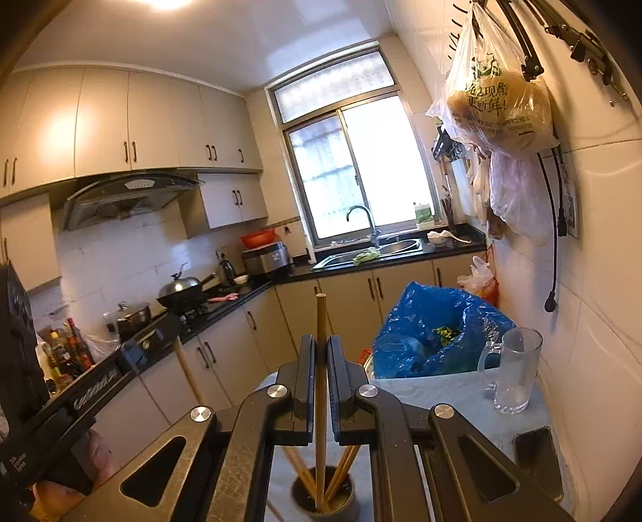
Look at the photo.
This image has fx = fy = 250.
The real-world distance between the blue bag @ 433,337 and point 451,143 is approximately 3.7 feet.
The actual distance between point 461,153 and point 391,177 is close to 2.5 feet.
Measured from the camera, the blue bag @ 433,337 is 2.5 feet away.
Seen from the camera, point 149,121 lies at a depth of 3.4 feet.
